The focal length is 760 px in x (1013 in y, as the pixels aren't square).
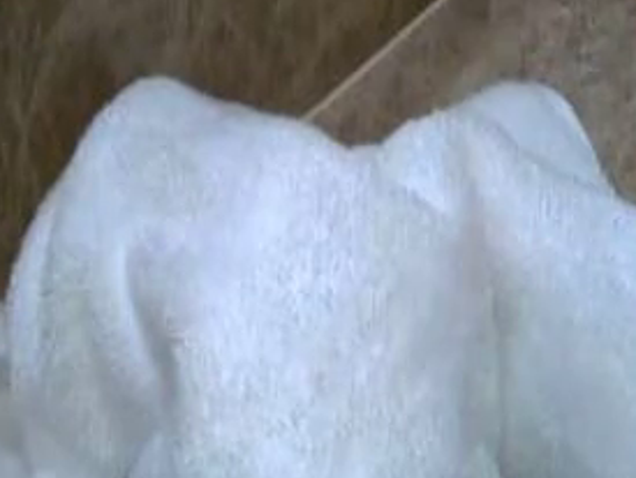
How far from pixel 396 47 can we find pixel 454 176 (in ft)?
0.847

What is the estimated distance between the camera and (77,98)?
0.261m

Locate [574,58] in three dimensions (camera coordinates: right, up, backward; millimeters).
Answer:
(139, 74, -425)

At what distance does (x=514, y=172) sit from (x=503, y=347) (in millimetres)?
32

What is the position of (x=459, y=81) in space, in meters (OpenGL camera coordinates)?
(0.074, 0.063, -0.411)

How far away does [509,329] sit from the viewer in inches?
7.28

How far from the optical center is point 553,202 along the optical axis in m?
0.185

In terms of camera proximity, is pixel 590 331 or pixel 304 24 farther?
pixel 304 24

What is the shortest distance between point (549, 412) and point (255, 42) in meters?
0.198

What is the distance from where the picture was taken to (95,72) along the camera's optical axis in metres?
0.265

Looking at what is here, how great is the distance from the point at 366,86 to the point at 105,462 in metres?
0.263

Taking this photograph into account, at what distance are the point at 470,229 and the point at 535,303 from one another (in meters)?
0.020

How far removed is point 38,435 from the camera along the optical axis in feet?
0.600

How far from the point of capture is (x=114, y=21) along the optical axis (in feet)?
0.876

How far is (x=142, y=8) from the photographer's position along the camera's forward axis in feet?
0.905

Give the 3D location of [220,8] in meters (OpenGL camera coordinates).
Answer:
(-0.041, 0.072, -0.312)

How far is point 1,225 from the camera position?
0.248 m

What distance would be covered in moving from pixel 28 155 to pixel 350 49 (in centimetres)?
19.8

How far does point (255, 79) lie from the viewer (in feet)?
1.116
